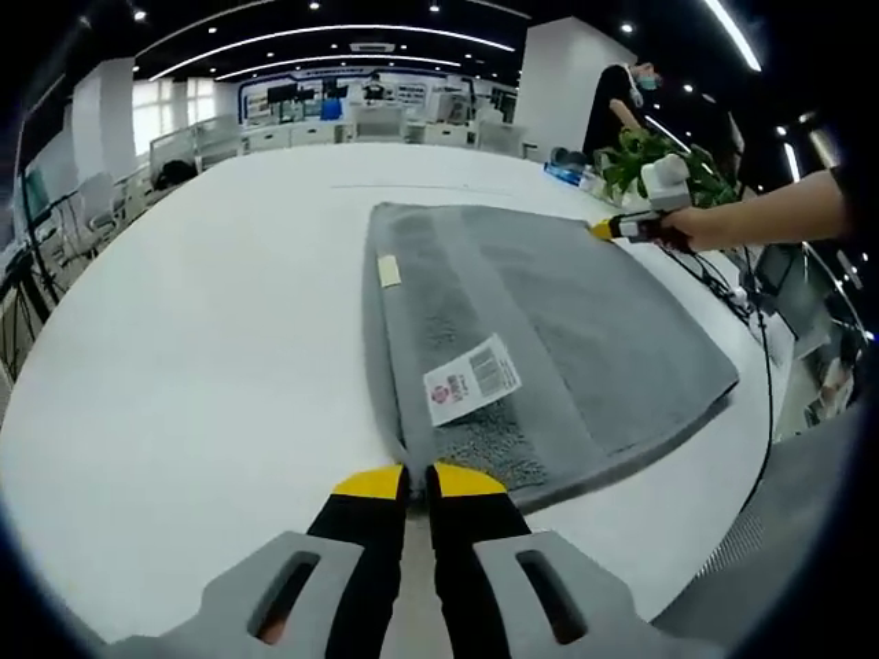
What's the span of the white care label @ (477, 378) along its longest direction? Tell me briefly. Maybe 4.5 centimetres.
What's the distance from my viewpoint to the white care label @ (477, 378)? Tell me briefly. Its depth is about 14.0 centimetres.
